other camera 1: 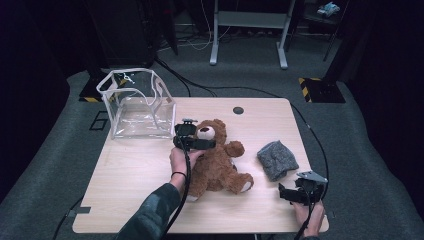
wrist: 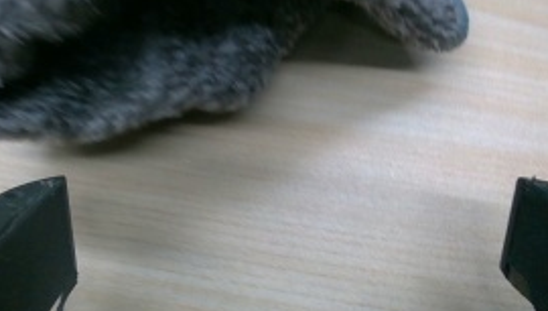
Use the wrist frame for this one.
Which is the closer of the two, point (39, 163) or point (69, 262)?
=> point (69, 262)
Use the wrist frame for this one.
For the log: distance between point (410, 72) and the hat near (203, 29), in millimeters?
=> 66 millimeters
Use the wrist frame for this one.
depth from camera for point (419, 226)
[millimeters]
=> 115 millimeters
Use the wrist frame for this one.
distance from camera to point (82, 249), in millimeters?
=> 107 millimeters
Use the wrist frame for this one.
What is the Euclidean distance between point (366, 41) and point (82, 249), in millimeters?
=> 104 millimeters
